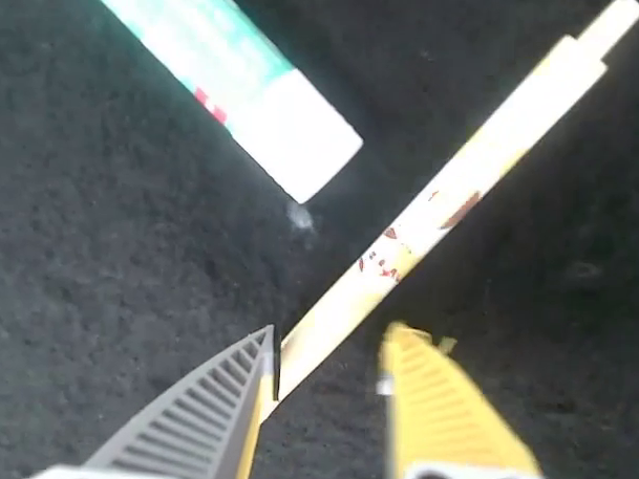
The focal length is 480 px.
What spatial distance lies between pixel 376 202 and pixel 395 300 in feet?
0.10

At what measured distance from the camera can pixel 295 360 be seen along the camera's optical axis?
0.14m

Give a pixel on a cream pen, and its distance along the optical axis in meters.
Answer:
[451,190], 0.123 meters

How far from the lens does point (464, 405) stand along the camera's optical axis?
96mm

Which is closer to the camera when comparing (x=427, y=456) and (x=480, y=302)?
(x=427, y=456)

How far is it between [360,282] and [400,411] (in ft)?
0.13

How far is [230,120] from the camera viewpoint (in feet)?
0.38

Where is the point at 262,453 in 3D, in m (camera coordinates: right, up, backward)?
(-0.019, -0.070, -0.157)

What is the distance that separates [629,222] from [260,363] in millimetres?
100

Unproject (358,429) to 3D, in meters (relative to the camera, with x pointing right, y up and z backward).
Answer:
(0.012, -0.060, -0.152)

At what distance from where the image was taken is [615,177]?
122mm

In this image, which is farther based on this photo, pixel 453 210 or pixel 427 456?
pixel 453 210

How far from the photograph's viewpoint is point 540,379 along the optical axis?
0.14 metres

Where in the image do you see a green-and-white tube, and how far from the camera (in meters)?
[242, 87], 0.111 meters

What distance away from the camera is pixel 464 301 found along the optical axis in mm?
136

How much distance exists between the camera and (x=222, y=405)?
0.10 metres

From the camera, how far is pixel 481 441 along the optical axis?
86 mm

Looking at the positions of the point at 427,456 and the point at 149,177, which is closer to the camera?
the point at 427,456

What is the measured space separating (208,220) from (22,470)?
0.12 m
